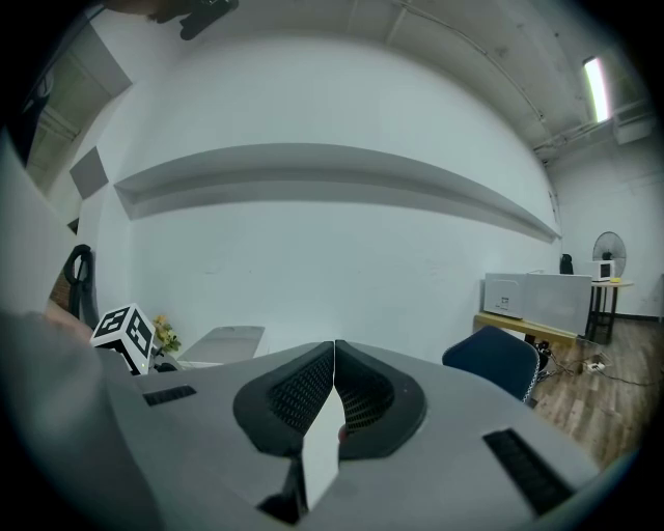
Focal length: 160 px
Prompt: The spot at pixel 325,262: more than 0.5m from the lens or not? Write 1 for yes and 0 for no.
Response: 1

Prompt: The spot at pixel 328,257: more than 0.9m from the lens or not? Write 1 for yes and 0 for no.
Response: 0

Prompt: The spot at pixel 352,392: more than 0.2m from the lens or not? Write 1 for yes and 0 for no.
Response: 0

